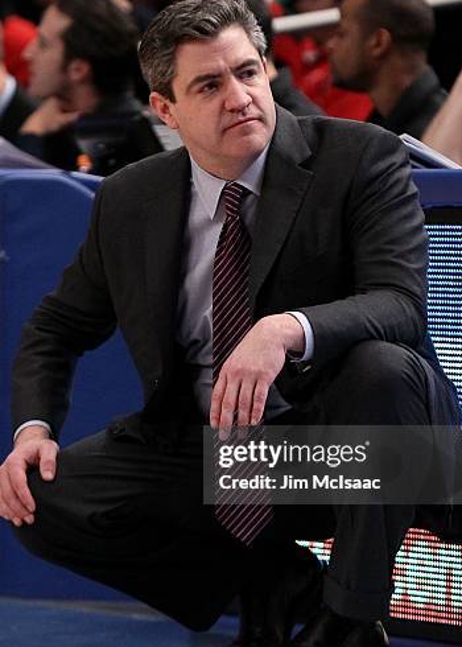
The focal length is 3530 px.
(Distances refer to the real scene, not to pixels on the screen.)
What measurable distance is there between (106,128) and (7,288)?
250cm

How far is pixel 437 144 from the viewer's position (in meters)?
11.1

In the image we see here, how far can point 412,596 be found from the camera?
8.04 m

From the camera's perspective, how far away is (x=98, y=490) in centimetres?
733

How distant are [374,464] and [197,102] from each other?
904 millimetres

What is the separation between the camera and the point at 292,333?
6602 mm

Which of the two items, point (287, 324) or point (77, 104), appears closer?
point (287, 324)

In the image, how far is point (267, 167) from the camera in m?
7.25

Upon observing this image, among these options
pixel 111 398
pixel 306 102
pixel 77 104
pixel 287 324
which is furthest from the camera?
pixel 77 104

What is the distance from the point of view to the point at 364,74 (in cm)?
1271

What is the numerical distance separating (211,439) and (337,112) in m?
6.88

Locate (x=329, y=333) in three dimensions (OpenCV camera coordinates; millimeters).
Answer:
(185, 19, 6646)

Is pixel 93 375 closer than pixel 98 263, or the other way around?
pixel 98 263

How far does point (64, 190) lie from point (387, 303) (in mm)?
2819

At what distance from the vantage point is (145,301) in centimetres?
733

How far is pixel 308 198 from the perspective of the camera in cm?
714

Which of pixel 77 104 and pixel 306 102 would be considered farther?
pixel 77 104

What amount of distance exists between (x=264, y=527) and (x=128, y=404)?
85.5 inches

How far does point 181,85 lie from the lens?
724 cm

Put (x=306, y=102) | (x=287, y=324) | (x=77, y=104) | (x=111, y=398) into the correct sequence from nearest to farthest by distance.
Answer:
(x=287, y=324) < (x=111, y=398) < (x=306, y=102) < (x=77, y=104)

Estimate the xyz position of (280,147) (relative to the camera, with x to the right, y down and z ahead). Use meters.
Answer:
(0.10, -0.36, 7.26)

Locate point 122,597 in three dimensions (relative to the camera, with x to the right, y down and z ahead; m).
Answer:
(-0.29, 0.73, 9.41)

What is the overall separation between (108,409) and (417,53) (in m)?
3.45
